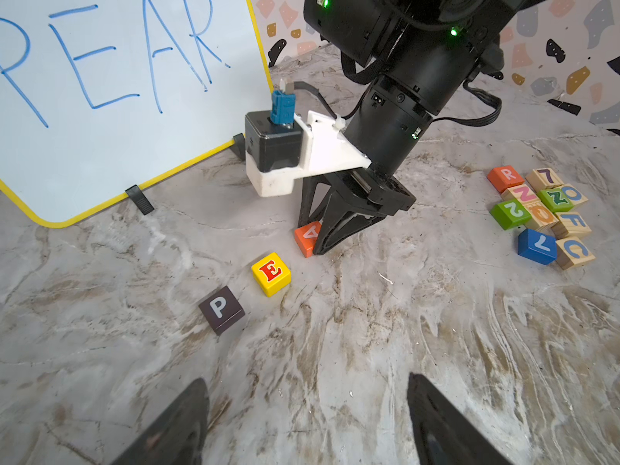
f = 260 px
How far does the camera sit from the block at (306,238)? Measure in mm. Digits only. 280
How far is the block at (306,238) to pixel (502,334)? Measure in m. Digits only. 0.211
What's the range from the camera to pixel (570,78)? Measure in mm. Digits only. 489
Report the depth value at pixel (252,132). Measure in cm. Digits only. 16.7
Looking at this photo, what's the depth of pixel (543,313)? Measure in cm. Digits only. 26.2
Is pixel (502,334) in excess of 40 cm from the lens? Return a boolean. False
